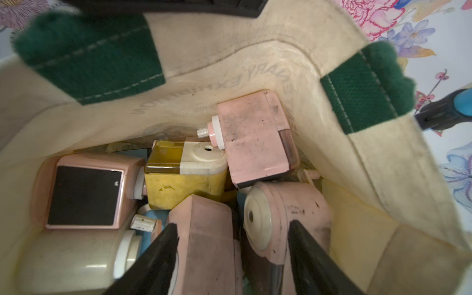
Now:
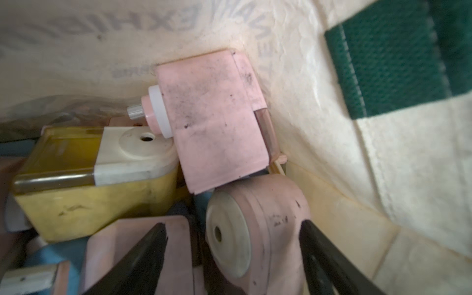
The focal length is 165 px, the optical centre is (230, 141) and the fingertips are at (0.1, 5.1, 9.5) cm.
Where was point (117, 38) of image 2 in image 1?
[200, 94]
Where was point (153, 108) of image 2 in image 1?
[213, 129]
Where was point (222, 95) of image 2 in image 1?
[256, 120]
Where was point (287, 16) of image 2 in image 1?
[298, 70]
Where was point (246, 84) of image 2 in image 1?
[273, 113]
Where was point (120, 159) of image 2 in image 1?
[193, 160]
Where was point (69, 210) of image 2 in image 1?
[164, 188]
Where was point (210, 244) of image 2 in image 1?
[245, 226]
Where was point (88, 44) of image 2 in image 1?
[187, 98]
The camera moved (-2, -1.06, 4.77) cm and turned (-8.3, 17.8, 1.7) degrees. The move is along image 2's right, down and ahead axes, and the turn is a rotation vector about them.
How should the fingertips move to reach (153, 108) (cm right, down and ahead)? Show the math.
In image 1: (213, 129)
Lens distortion: small
Without the rotation = (213, 129) rotated by (8.3, -17.8, -1.7) degrees = (156, 104)
Parallax in y = 104 - 108 = -4 px, too small to triangulate
Depth by eye ≈ 10.1 cm
Right of the camera = (x - centre x) · depth / focal length = (153 - 230) · 10.1 / 165 = -4.7 cm
Down from the camera = (y - centre y) · depth / focal length = (108 - 141) · 10.1 / 165 = -2.0 cm
Offset = (right, down, depth) - fingertips = (-4.7, -2.0, 10.1) - (0.1, 5.1, 9.5) = (-4.8, -7.1, 0.6) cm
Between the fingers? no
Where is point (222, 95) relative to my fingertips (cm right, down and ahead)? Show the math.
In image 1: (256, 120)
Lens distortion: small
Without the rotation = (256, 120) rotated by (8.3, -17.8, -1.7) degrees = (203, 95)
Parallax in x = 203 - 222 = -19 px
Pixels from centre = 203 - 230 = -27 px
Depth = (focal length · move right - pixels from centre · move ahead) / parallax = (165 · (-2) - (-27) · 4.77) / (-19) = (-330 - (-128.79)) / (-19) = -201.21 / (-19) = 10.6 cm
Right of the camera ≈ -0.5 cm
Down from the camera ≈ -2.7 cm
Offset = (right, down, depth) - fingertips = (-0.5, -2.7, 10.6) - (0.1, 5.1, 9.5) = (-0.6, -7.8, 1.1) cm
Between the fingers? no
